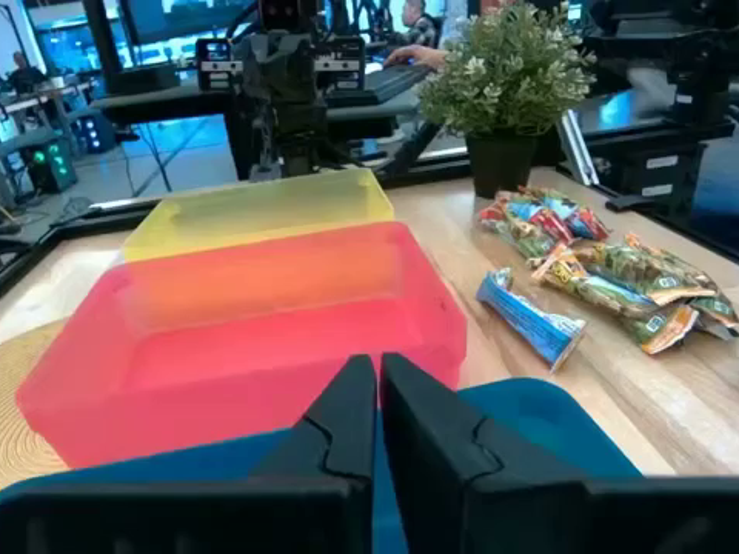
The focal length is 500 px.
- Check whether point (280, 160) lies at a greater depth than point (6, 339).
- Yes.
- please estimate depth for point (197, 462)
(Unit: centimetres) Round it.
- Around 21 centimetres.
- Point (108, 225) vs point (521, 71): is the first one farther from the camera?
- Yes.
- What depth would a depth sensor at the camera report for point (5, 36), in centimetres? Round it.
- Around 397 centimetres.
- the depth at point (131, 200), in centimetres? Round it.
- Around 82 centimetres.
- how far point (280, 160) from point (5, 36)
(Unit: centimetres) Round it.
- Around 480 centimetres.
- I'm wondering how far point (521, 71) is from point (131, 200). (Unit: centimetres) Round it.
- Around 63 centimetres.
